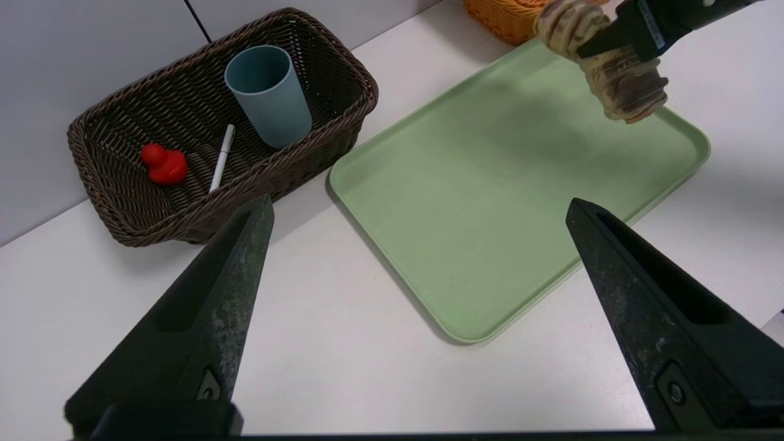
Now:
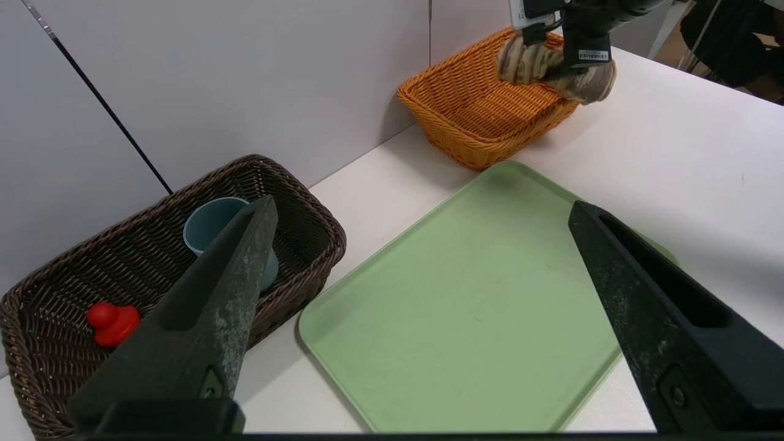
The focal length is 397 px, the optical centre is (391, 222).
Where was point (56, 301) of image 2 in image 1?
[114, 137]
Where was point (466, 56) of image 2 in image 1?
out of view
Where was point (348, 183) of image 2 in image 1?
[382, 52]
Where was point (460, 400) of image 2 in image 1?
[474, 248]
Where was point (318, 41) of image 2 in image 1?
out of view
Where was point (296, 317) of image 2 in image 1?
[328, 170]
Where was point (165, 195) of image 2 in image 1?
[205, 43]
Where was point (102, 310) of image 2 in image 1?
[154, 150]
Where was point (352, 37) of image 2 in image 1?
out of view
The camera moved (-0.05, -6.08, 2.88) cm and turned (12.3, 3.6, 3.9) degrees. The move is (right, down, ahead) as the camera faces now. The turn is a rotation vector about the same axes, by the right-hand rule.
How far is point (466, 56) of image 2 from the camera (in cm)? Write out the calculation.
Match in image 1: out of view, so can't triangulate
Depth by eye ≈ 62.7 cm
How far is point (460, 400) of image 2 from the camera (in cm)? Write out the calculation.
Match in image 1: (474, 248)
Lens distortion: small
Without the rotation = (474, 248) rotated by (-12.3, -3.6, -3.9) degrees = (455, 330)
Disparity in y = 330 - 400 = -70 px
Pixels from centre = 330 - 222 = 108 px
Depth = (focal length * move down - pixels from centre * move ahead) / disparity = (397 * (-6.08) - 108 * 2.88) / (-70) = (-2413.76 - 311.04) / (-70) = -2724.8 / (-70) = 38.9 cm
